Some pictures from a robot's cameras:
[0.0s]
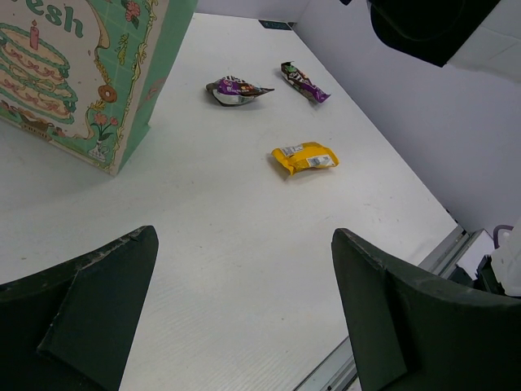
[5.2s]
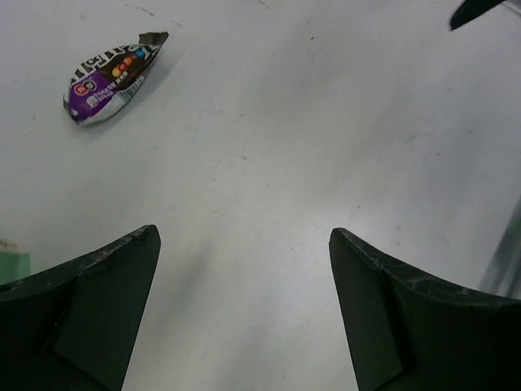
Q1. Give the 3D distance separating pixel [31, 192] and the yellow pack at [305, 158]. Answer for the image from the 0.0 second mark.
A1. approx. 0.394 m

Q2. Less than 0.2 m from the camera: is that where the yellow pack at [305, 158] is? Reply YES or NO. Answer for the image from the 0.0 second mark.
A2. NO

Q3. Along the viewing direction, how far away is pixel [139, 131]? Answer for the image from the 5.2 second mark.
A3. approx. 0.332 m

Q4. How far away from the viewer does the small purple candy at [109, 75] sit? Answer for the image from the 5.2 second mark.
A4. approx. 0.301 m

